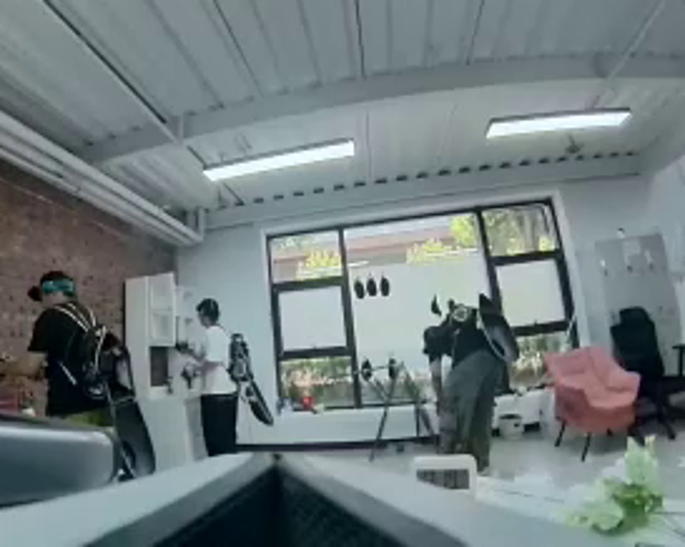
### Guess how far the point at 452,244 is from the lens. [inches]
162.6 in

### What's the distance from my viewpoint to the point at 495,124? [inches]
101.6 in

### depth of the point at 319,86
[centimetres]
254.1 cm

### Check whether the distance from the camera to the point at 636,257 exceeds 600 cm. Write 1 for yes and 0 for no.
0

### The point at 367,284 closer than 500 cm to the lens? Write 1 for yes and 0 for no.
1

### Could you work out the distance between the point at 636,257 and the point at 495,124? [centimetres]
233.3 cm

